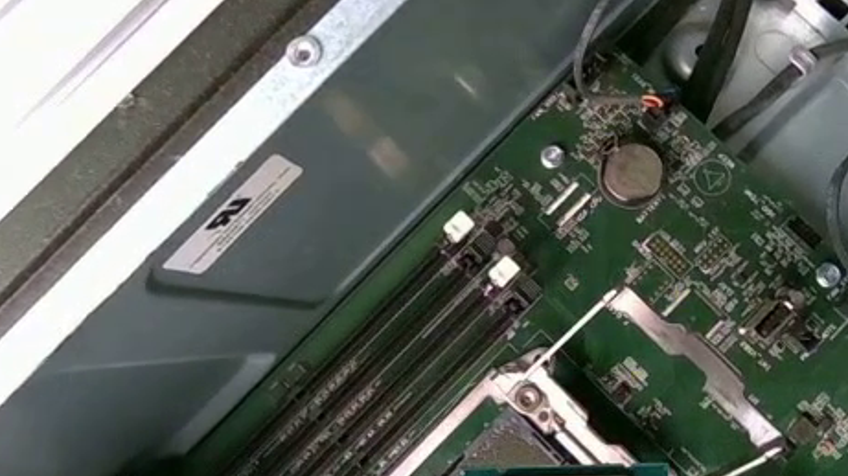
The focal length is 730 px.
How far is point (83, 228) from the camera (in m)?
0.10
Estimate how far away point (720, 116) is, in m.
0.27
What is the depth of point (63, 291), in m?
0.10
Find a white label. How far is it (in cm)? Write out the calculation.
Location: (245, 206)
Opposite edges: (181, 271), (288, 162)
Apparent size = √((288 - 181)² + (271 - 162)²) = 153 px
Real size ≈ 3.0 cm
Depth = focal length × real size / apparent size = 730 × 3.0 / 153 = 14.3 cm
